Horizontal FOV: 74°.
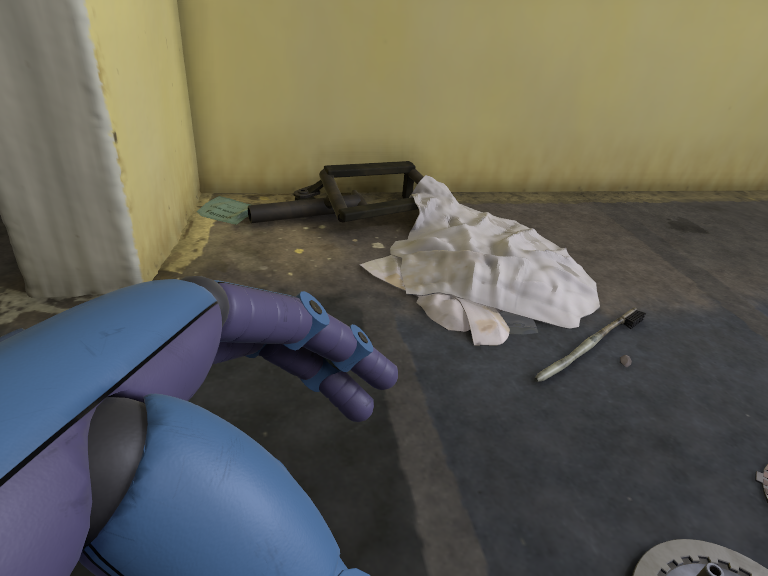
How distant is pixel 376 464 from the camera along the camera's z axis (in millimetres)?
366

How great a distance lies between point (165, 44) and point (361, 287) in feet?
1.162

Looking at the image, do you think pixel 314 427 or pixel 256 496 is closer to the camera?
pixel 256 496

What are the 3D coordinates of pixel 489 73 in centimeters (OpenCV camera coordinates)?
(15.4, -31.4, 74.6)

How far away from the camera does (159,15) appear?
0.554 metres

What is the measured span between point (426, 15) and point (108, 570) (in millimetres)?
742

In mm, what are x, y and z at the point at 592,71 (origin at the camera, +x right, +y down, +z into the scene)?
(318, -330, 776)

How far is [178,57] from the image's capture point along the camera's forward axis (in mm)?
632

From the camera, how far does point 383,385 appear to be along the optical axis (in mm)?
218

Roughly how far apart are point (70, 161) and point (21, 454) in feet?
1.525

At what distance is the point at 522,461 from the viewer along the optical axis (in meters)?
0.379

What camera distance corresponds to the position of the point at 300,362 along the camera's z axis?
0.679ft

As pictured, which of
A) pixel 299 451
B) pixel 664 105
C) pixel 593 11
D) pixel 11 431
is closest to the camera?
pixel 11 431

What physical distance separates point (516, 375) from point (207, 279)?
37.5 centimetres

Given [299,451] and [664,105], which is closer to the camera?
[299,451]

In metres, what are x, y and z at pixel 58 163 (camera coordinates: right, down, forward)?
(-0.285, -0.109, 0.445)

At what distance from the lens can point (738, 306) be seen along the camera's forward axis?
23.41 inches

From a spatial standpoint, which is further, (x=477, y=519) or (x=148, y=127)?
(x=148, y=127)

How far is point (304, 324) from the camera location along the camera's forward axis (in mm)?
174

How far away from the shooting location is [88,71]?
0.415 meters

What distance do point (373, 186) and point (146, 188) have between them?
364 mm

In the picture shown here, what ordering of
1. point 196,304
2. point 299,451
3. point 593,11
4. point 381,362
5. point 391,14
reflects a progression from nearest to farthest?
point 196,304 < point 381,362 < point 299,451 < point 391,14 < point 593,11

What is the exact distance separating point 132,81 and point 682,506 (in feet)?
1.908
